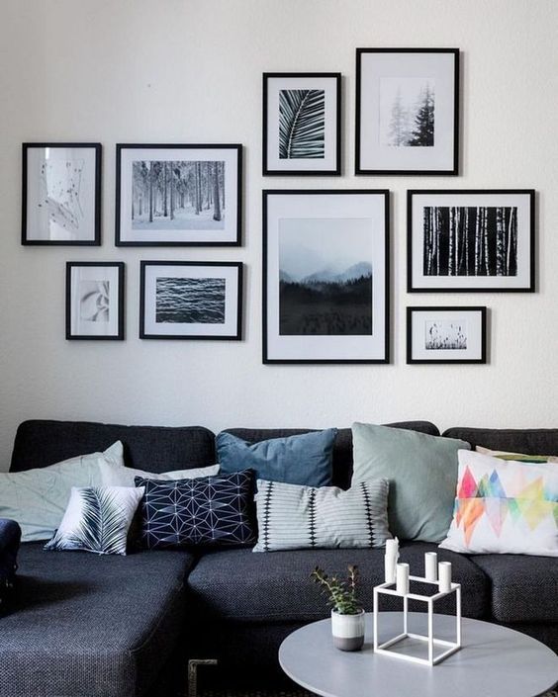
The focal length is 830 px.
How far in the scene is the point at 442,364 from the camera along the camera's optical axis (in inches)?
141

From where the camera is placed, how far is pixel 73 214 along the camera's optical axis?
11.7 ft

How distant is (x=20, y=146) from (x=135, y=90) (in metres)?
0.55

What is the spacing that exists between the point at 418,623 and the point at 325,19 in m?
2.55

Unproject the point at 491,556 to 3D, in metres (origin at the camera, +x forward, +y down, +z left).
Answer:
(2.83, 0.71, -0.73)

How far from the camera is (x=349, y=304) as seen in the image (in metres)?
3.56

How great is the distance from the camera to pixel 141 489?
2975 mm

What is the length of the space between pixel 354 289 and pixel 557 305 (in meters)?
0.88

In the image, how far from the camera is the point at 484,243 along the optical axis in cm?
357

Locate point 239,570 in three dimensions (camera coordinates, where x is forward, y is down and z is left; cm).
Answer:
(264, 71, 12)

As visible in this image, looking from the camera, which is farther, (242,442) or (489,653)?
(242,442)

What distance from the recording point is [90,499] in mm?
2877

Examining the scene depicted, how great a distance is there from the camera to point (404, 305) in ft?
11.7

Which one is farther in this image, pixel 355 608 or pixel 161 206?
pixel 161 206

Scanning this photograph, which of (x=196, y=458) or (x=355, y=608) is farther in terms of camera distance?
(x=196, y=458)

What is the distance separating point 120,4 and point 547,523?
2.74 metres

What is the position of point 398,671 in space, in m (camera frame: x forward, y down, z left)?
(1.88, 0.74, -0.27)

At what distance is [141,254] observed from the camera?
3.58 meters

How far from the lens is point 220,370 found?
3.57m

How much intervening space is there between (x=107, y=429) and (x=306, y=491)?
86 cm

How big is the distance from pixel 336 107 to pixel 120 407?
160 cm
